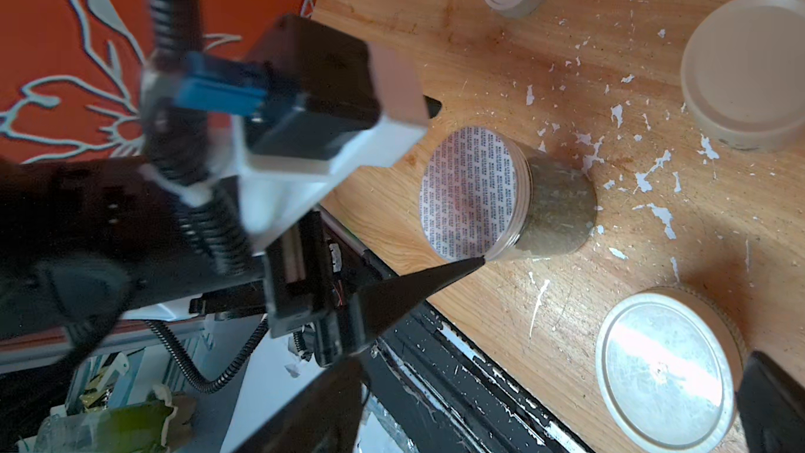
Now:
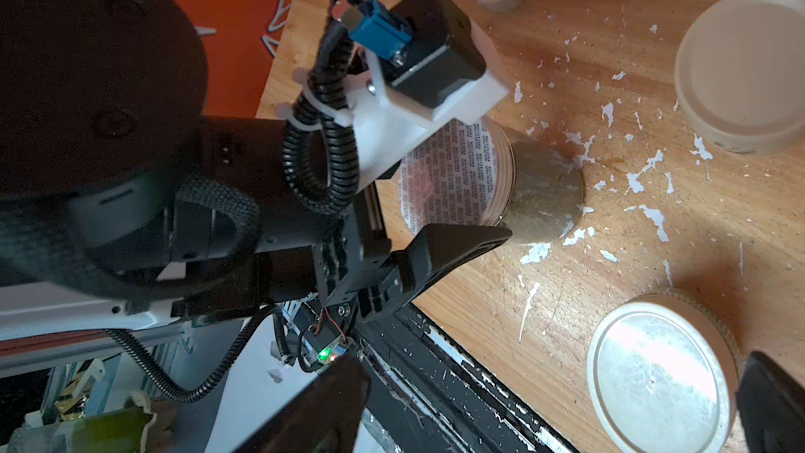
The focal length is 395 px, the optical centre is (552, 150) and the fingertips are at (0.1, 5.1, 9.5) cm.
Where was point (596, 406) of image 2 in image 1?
[604, 396]
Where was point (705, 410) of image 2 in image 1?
[710, 397]
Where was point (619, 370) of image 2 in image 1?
[626, 360]
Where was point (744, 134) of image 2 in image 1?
[747, 131]
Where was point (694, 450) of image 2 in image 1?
[699, 436]
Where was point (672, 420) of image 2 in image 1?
[678, 407]
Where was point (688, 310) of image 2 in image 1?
[694, 302]
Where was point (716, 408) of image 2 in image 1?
[721, 395]
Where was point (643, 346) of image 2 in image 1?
[650, 336]
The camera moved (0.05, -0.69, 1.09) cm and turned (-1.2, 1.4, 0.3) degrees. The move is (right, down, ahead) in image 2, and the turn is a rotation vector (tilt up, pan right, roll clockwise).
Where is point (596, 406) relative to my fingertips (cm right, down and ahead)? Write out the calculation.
Match in image 1: (604, 396)
Lens distortion: small
Corrected for the turn = (604, 396) rotated by (1.2, -1.4, -0.3) degrees = (595, 384)
Disparity in y = 384 - 406 = -22 px
Pixels from centre = 384 - 150 = 234 px
Depth = (focal length · move down - pixels from centre · move ahead) / disparity = (395 · (-0.69) - 234 · 1.09) / (-22) = (-272.55 - 255.06) / (-22) = -527.61 / (-22) = 24.0 cm
Right of the camera ≈ 2.7 cm
Down from the camera ≈ 14.5 cm
From the fingertips = (right, down, depth) - fingertips = (2.7, 14.5, 24.0) - (0.1, 5.1, 9.5) = (2.6, 9.4, 14.5) cm
Would the fingertips close on that exact spot? no
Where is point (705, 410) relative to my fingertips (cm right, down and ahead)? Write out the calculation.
Match in image 1: (710, 397)
Lens distortion: small
Corrected for the turn = (710, 397) rotated by (1.2, -1.4, -0.3) degrees = (698, 383)
Disparity in y = 383 - 410 = -27 px
Pixels from centre = 383 - 150 = 233 px
Depth = (focal length · move down - pixels from centre · move ahead) / disparity = (395 · (-0.69) - 233 · 1.09) / (-27) = (-272.55 - 253.97) / (-27) = -526.52 / (-27) = 19.5 cm
Right of the camera ≈ 7.6 cm
Down from the camera ≈ 12.0 cm
From the fingertips = (right, down, depth) - fingertips = (7.6, 12.0, 19.5) - (0.1, 5.1, 9.5) = (7.5, 6.9, 10.0) cm
Would the fingertips close on that exact spot? no
